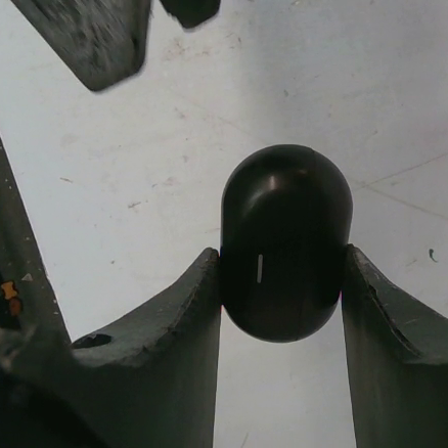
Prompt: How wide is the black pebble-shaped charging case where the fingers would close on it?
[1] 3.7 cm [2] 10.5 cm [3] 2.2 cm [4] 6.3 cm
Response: 1

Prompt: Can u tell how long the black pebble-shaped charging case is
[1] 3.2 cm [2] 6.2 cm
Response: 2

